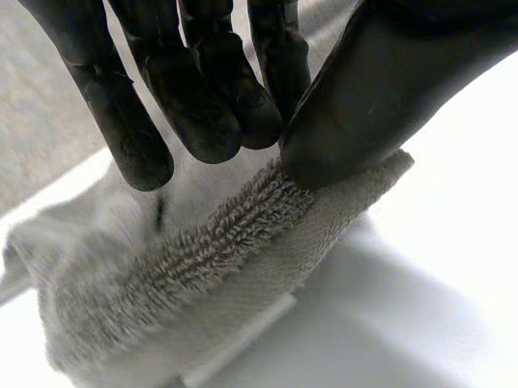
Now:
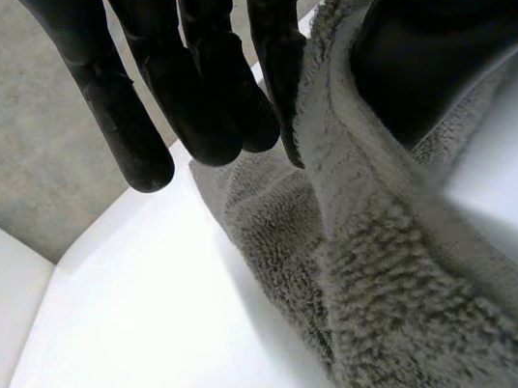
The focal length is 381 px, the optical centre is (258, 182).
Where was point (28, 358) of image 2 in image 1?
out of view
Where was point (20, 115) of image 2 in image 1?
out of view
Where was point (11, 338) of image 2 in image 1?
out of view
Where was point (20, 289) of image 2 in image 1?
out of view
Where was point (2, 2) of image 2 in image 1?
out of view
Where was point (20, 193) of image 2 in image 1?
out of view
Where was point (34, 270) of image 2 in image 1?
out of view
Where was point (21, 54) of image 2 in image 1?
out of view
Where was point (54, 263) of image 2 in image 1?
out of view
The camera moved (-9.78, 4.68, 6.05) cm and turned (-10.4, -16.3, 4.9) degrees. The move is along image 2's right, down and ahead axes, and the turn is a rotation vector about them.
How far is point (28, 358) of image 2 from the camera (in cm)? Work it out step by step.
Same point in image 1: out of view, so can't triangulate
Depth ~ 39.3 cm
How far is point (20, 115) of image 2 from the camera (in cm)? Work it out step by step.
Same point in image 1: out of view, so can't triangulate
Depth ~ 53.8 cm
